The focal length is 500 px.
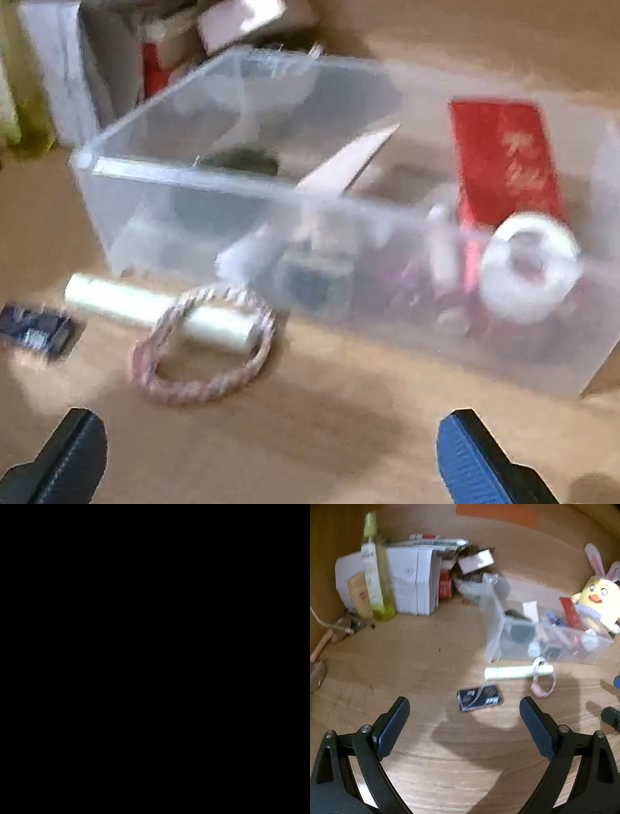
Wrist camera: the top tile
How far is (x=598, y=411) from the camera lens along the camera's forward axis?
7.45 inches

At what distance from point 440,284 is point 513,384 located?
0.064m

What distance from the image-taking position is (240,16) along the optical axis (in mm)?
349

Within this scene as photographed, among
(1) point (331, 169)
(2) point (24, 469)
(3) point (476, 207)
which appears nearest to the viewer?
(2) point (24, 469)

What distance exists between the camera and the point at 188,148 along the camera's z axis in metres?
0.300

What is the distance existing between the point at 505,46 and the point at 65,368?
377 mm

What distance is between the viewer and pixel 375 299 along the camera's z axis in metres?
0.207

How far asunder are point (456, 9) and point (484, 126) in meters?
0.168

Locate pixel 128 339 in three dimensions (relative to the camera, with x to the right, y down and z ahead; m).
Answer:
(-0.089, 0.042, 0.230)

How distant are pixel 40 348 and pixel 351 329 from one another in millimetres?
152

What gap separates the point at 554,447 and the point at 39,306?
0.886 feet

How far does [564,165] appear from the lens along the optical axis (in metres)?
0.288

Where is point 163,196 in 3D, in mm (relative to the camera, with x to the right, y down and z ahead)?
(-65, -25, 213)

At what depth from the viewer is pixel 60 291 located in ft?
0.844

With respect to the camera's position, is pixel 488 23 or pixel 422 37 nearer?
pixel 488 23

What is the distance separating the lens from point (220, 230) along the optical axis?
0.707 ft

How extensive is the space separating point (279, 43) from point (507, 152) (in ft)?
0.726

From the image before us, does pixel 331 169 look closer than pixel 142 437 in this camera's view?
No

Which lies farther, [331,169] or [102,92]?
[102,92]

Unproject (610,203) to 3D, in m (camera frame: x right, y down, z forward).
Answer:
(0.159, -0.028, 0.228)

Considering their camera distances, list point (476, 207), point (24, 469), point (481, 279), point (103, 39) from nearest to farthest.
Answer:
point (24, 469)
point (481, 279)
point (476, 207)
point (103, 39)

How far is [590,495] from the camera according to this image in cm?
15.9

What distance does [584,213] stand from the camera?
287 millimetres
